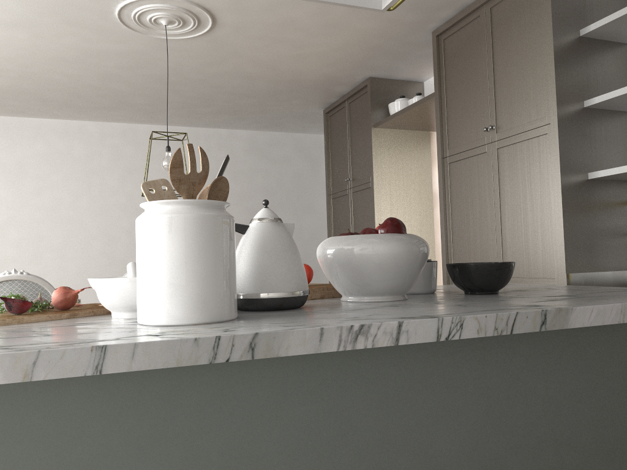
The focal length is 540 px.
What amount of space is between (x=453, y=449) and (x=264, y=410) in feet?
1.21

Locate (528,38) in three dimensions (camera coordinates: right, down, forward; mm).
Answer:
(1160, -1061, 2936)

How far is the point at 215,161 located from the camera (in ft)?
20.3

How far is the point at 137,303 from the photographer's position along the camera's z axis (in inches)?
36.8

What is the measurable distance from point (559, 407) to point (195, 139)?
5.55 metres

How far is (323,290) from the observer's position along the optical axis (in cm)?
141

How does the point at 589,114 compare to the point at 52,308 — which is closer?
the point at 52,308

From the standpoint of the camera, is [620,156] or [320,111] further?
[320,111]

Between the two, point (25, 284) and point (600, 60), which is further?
point (600, 60)

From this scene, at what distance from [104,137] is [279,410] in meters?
5.52

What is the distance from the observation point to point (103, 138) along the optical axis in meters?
5.77

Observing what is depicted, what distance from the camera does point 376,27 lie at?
365cm

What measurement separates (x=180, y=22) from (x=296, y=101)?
1945 mm

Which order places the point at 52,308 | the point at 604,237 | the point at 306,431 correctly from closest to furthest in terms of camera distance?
the point at 306,431, the point at 52,308, the point at 604,237

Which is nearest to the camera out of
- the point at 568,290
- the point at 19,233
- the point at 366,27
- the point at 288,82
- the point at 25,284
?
the point at 568,290

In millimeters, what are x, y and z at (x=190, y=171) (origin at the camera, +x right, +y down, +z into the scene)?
(-203, -106, 898)

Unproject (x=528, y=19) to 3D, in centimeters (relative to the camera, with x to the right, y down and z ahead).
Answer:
(116, -116, 293)

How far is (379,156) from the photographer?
4603 mm

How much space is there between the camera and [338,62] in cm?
425

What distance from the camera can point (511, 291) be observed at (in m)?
1.45

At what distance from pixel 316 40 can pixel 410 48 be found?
723 mm

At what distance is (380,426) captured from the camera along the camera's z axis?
0.93 metres

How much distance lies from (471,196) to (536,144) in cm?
60
